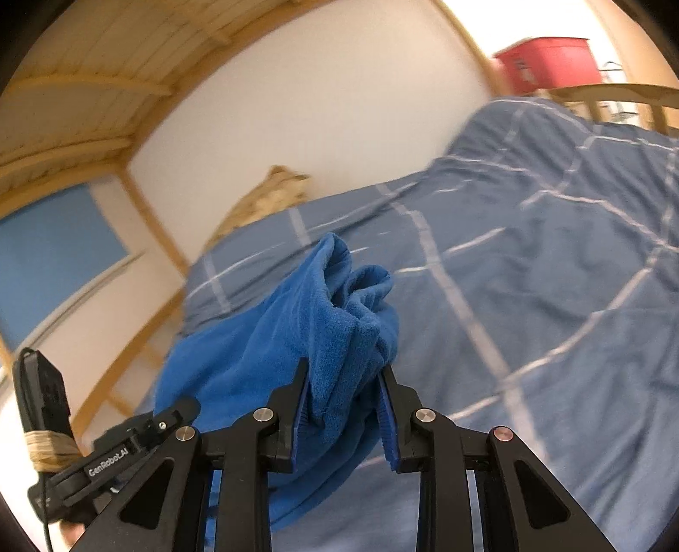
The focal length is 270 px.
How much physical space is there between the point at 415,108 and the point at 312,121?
17.75 inches

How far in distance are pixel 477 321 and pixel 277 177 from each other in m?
0.86

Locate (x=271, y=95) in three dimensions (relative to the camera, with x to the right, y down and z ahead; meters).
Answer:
(-0.309, -0.824, 0.975)

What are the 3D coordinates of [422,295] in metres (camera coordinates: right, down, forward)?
(0.134, 0.030, 0.412)

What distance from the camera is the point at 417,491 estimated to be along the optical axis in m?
0.18

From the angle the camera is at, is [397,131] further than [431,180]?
Yes

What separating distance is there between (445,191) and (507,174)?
0.19m

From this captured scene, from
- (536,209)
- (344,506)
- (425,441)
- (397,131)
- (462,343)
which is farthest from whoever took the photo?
(397,131)

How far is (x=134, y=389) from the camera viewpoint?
0.74 m

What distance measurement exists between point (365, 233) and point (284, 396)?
2.297 feet

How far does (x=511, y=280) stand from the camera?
0.32 meters

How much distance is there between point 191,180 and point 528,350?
1.46m

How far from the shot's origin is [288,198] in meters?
0.86

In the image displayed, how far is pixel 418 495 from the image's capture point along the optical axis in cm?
17.3

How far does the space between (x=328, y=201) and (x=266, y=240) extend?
0.25m

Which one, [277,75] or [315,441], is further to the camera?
[277,75]

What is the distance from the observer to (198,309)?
85.8 centimetres

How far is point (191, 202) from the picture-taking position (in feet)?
3.95

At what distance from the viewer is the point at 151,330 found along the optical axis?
94.2 centimetres

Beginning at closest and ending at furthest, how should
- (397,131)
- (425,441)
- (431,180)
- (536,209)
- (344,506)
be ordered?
1. (425,441)
2. (344,506)
3. (536,209)
4. (431,180)
5. (397,131)

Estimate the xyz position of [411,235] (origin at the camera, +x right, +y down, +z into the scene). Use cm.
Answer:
(15.1, -8.7, 54.5)

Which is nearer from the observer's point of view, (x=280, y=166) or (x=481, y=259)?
(x=481, y=259)

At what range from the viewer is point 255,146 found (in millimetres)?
1080
